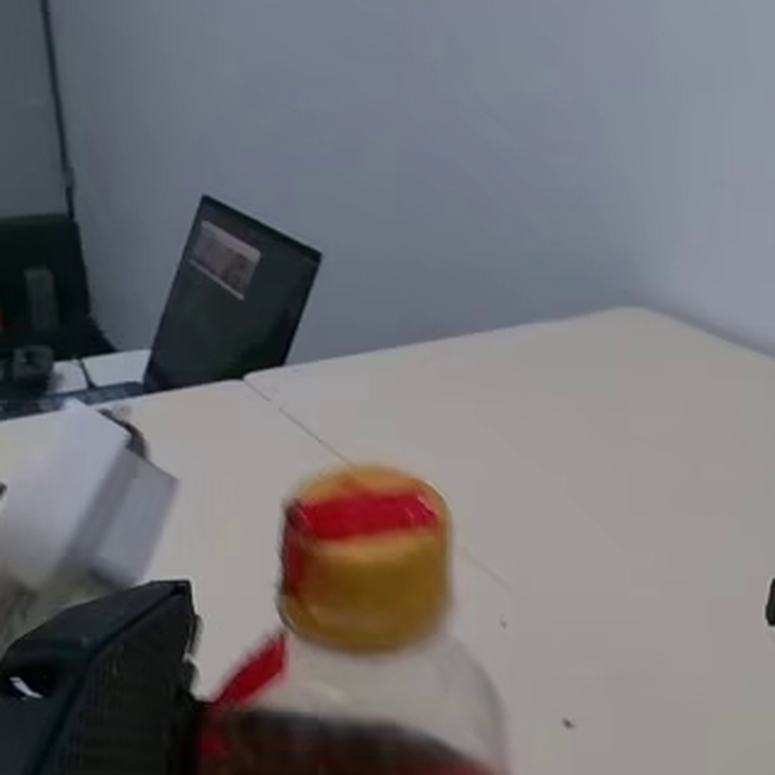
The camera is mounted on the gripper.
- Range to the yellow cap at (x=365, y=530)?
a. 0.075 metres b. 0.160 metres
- b
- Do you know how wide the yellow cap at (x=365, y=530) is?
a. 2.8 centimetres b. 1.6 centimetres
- a
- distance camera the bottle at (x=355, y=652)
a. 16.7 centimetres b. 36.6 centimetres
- a
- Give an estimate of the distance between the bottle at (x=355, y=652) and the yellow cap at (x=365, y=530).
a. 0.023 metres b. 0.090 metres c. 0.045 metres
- a
